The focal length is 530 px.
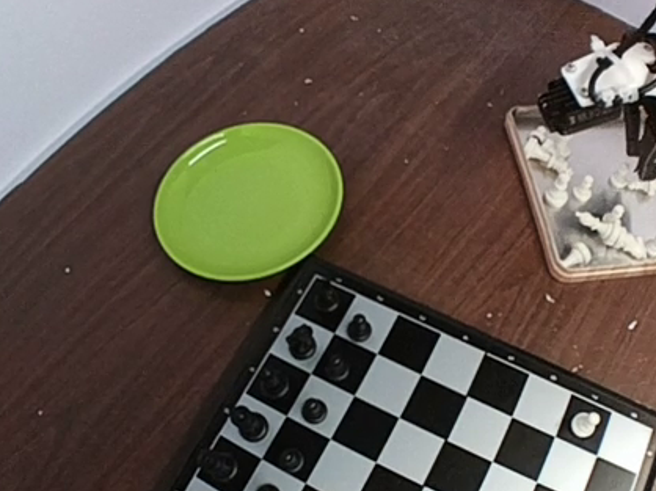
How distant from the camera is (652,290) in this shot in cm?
35.5

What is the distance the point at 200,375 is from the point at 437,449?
169mm

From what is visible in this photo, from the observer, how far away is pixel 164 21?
0.54 metres

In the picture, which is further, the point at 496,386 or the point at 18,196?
the point at 18,196

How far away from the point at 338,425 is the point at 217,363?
100 millimetres

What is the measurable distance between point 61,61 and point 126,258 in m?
0.23

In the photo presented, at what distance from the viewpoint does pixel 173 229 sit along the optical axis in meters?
0.40

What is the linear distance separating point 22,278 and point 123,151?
15.1 cm

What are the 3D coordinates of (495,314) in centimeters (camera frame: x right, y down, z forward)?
(11.8, 4.8, 35.8)

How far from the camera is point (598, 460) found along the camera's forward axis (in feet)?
0.93

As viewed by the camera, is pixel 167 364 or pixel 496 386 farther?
pixel 167 364

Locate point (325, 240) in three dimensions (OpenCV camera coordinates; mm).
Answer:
(-2, -4, 401)

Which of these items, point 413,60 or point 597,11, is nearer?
point 413,60

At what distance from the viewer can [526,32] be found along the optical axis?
51.7 cm

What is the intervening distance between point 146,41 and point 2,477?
1.507ft

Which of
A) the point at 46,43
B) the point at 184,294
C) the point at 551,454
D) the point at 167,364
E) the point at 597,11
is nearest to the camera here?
the point at 551,454

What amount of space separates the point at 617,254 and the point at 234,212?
304 millimetres

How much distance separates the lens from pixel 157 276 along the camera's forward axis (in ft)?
1.31

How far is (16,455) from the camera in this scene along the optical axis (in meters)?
0.33

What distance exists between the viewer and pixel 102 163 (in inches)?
18.42

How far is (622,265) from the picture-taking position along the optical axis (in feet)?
1.17

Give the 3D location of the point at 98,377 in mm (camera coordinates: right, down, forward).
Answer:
(-171, 95, 358)

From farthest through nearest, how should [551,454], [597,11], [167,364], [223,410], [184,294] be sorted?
[597,11], [184,294], [167,364], [223,410], [551,454]
